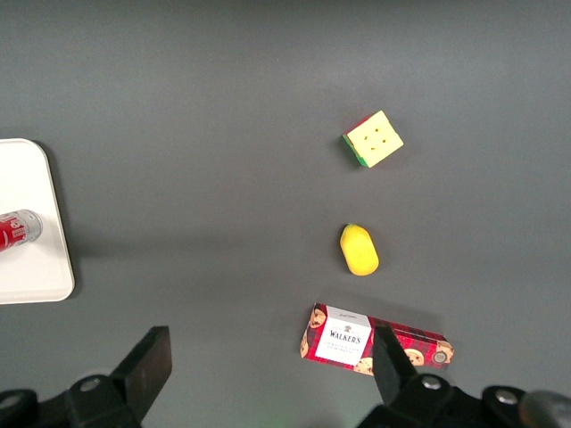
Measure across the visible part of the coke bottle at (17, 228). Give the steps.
Actual span ≈ 5.0 cm
Edge pixels: (12, 212), (23, 243)
Span in pixels = √((23 - 12)² + (243 - 212)²) = 33 px
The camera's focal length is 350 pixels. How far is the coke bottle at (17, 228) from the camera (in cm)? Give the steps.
Depth = focal length · actual span / span in pixels = 350 · 5.0 / 33 = 53.0 cm
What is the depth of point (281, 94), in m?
0.504
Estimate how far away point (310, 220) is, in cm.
54.7
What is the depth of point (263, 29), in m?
0.485
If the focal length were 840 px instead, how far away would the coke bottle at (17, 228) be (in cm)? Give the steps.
Depth = focal length · actual span / span in pixels = 840 · 5.0 / 33 = 127.3 cm
